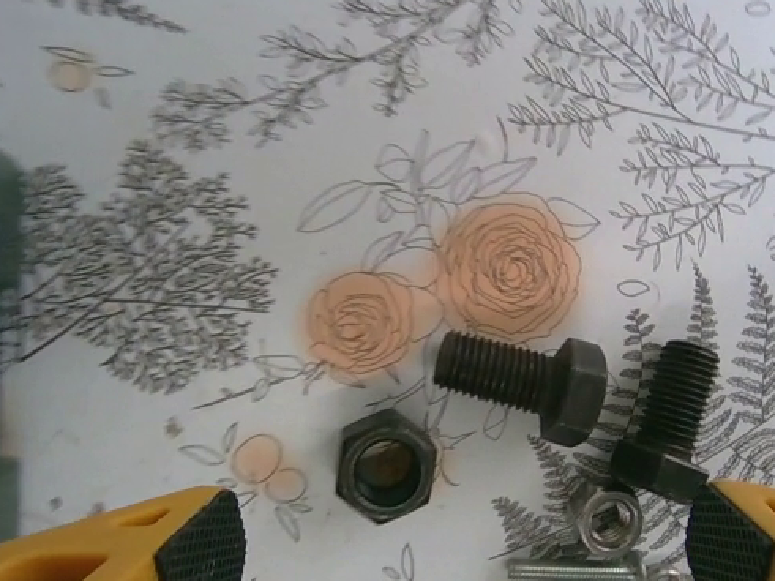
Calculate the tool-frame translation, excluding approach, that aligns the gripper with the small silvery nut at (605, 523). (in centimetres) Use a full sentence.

To center the small silvery nut at (605, 523) on the tool axis, the gripper moves 4.0 centimetres to the right and 6.3 centimetres down.

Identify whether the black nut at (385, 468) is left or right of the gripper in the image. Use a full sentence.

The side of the gripper that the black nut at (385, 468) is on is the left.

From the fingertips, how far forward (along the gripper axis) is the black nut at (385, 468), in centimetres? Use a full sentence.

The along-axis distance from the fingertips to the black nut at (385, 468) works out to 5.6 centimetres.

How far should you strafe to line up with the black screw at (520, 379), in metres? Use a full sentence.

The TCP must translate sideways to align with the black screw at (520, 379), by 0.014 metres to the right.

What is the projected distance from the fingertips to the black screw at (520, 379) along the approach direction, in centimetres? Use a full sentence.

In the pointing direction, the distance still to close between the jaws and the black screw at (520, 379) is 5.7 centimetres.

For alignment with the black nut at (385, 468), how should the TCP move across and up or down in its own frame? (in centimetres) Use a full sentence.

The sideways and vertical offset from the gripper's axis to the black nut at (385, 468) is 2.0 centimetres to the left and 4.1 centimetres down.

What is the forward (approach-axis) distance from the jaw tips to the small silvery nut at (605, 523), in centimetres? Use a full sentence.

Moving straight along its axis, the tool tip reaches the level of the small silvery nut at (605, 523) after 5.8 centimetres.

